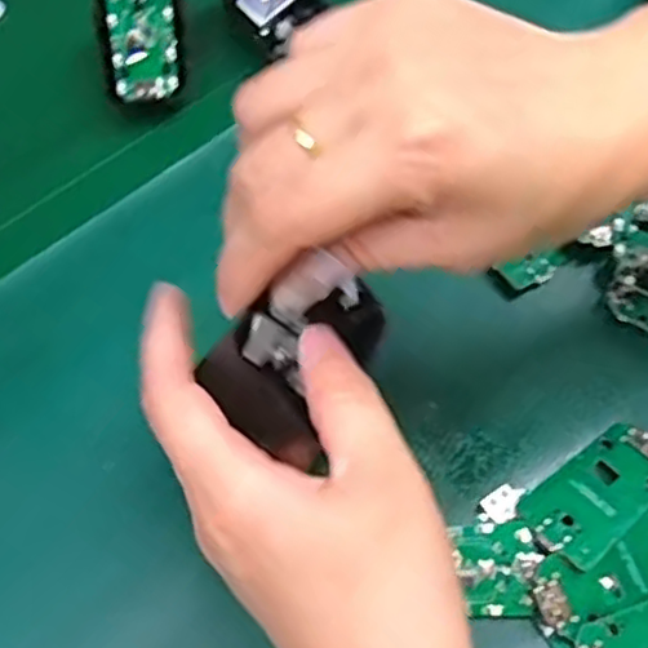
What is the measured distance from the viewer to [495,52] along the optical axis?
208 mm

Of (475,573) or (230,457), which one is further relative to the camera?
(475,573)

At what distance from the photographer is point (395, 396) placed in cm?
33.3

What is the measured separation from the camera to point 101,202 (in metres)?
0.379

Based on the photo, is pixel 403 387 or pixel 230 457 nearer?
pixel 230 457

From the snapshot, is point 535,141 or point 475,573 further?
point 475,573

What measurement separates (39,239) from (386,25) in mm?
214

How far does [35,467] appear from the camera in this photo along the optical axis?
1.026 feet

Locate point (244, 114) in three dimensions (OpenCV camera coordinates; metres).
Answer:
(-0.022, -0.058, 0.222)

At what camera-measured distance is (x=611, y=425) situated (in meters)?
0.322

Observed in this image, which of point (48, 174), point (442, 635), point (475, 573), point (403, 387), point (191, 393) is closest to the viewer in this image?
point (442, 635)

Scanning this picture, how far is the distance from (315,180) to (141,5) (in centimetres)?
25.8

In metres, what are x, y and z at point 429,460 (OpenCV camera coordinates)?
(0.041, 0.053, 0.321)

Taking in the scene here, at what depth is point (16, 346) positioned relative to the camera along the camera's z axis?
0.331 m

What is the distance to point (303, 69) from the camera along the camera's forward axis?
0.718 feet

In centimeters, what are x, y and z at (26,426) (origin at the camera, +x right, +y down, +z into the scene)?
(-11.9, 4.1, 32.0)

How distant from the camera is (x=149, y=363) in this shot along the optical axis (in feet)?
0.757

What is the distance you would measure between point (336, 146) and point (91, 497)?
0.182 meters

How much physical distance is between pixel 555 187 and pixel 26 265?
237 mm

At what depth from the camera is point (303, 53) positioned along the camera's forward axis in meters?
0.225

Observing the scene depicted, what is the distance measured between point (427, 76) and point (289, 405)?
0.094 meters

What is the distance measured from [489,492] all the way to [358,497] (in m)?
0.123

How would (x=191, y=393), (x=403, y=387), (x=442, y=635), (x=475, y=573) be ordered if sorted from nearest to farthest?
1. (x=442, y=635)
2. (x=191, y=393)
3. (x=475, y=573)
4. (x=403, y=387)
